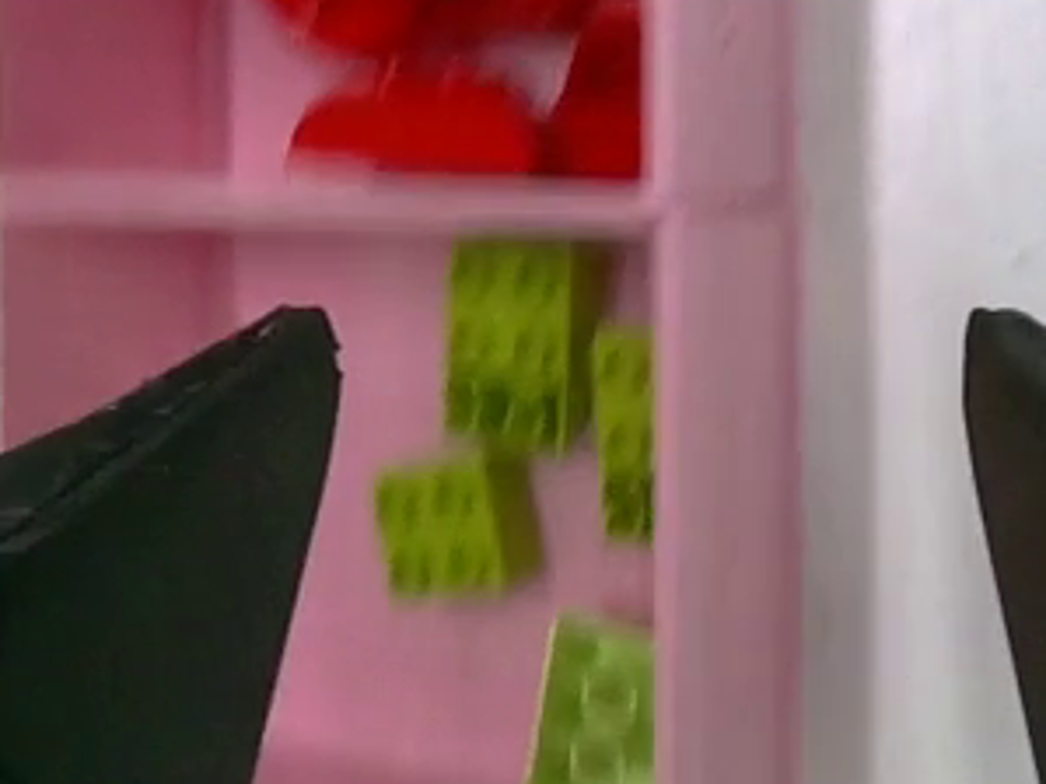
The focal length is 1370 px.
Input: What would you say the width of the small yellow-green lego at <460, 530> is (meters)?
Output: around 0.037 m
